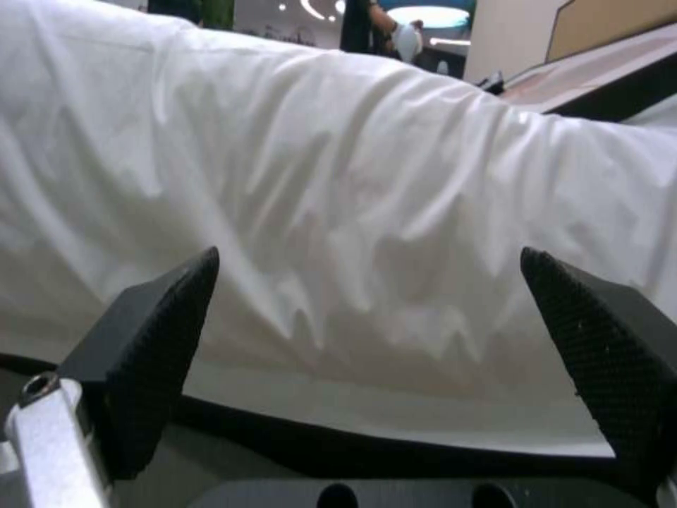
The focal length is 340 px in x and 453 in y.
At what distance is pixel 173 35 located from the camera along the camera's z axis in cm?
28.4

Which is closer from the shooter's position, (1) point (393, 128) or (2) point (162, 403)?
(2) point (162, 403)

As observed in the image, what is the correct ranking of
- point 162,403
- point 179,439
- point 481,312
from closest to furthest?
point 162,403 < point 481,312 < point 179,439

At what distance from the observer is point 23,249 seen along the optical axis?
283 mm

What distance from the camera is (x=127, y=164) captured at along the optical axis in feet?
0.884

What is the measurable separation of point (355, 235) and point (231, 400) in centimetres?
16.2

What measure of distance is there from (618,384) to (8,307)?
0.425 metres

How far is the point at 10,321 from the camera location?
31.2cm

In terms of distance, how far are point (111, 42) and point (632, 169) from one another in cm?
41.6

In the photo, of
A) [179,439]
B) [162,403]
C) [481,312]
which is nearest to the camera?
[162,403]

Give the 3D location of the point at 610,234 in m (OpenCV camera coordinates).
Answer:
(0.194, -0.010, 0.247)

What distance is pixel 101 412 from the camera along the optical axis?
68 millimetres

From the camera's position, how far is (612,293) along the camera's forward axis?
0.290ft

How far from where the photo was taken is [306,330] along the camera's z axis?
0.903ft

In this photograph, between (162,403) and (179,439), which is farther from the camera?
(179,439)

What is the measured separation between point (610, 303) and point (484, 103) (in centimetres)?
21.6

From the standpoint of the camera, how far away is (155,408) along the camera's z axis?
3.27 inches

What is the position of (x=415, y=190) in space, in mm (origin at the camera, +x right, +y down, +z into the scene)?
(55, -36, 259)

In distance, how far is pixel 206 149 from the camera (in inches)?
10.68

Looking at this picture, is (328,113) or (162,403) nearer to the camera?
(162,403)

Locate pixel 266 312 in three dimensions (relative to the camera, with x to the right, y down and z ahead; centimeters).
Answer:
(-6.0, 3.5, 27.5)

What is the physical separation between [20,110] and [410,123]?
311 mm

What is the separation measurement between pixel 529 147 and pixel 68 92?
36.7 cm
